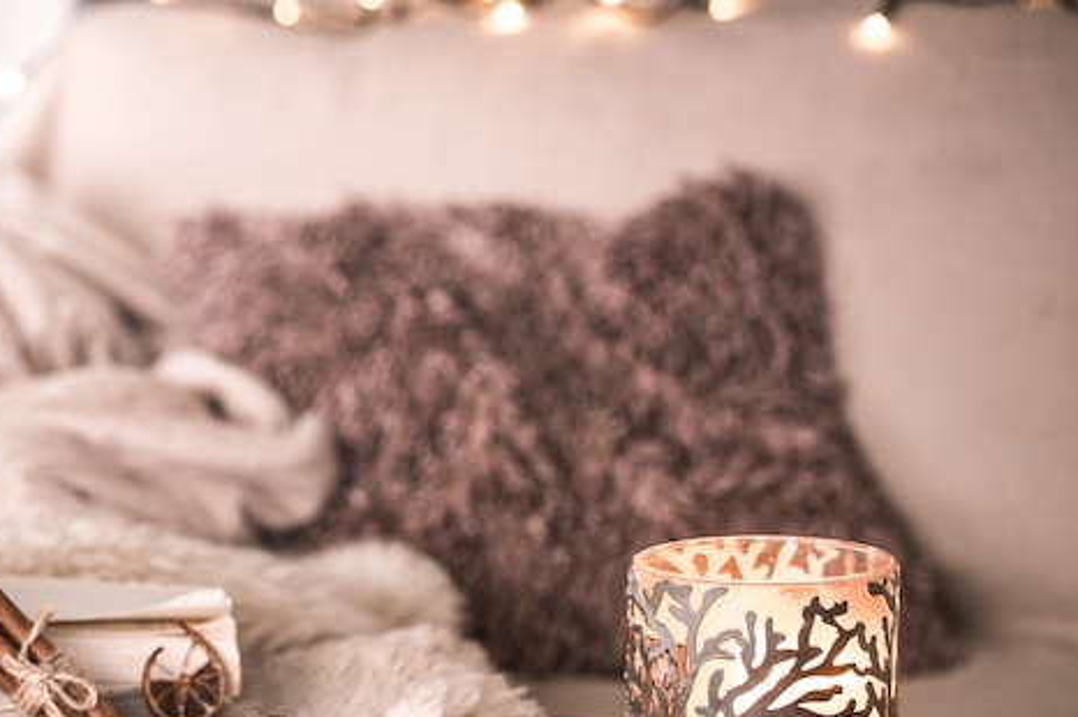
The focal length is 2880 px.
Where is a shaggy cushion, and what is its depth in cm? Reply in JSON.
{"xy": [556, 389], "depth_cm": 168.8}
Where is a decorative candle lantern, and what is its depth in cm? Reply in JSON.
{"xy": [769, 681], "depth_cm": 113.6}
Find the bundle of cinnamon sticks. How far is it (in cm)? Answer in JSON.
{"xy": [38, 676], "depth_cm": 121.8}
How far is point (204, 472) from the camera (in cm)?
167.0
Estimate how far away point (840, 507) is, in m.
1.66
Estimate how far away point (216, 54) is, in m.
1.92
